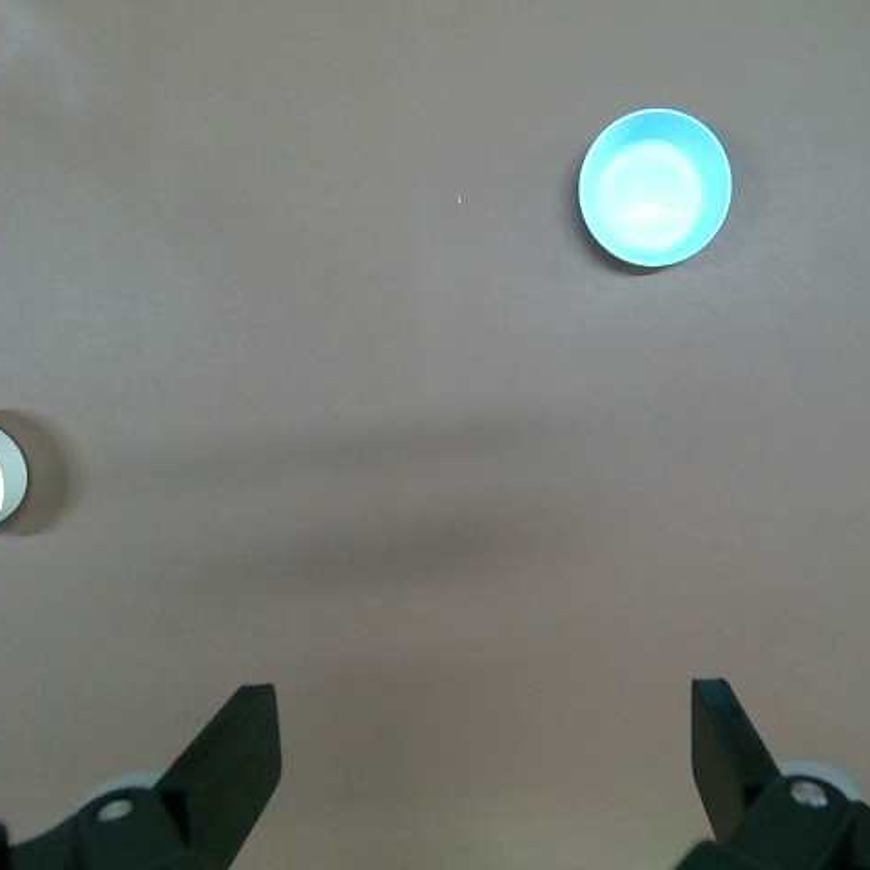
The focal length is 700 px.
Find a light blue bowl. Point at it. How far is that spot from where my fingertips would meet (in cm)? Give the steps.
Where the fingertips would meet: pixel (485, 693), depth: about 16.4 cm
Light blue bowl: pixel (655, 173), depth: about 58.5 cm
Ahead = object depth - fingertip depth = 58.5 - 16.4 = 42.1 cm
Right of the fingertips: about 11.4 cm
Down from the fingertips: about -28.1 cm
Distance = sqrt(ahead^2 + right^2 + down^2) = sqrt(42.1^2 + 11.4^2 + (-28.1)^2) = 51.9 cm
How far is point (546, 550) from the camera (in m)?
0.638
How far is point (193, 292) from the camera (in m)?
0.615
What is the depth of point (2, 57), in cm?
58.9
